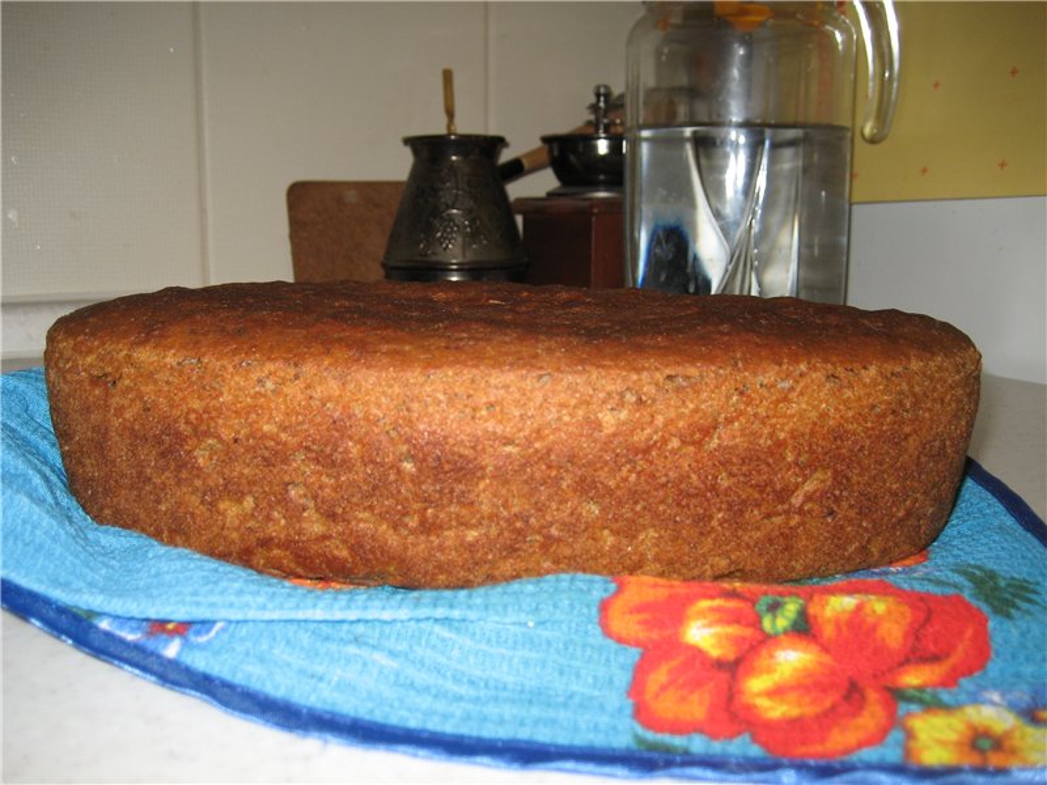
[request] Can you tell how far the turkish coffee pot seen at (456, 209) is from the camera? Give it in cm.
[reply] 67.7 centimeters
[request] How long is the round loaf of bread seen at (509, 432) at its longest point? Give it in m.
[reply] 0.257 meters
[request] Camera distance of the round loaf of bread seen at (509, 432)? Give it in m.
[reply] 0.400 meters
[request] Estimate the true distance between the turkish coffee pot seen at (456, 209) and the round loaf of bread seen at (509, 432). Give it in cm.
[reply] 29.5 centimeters
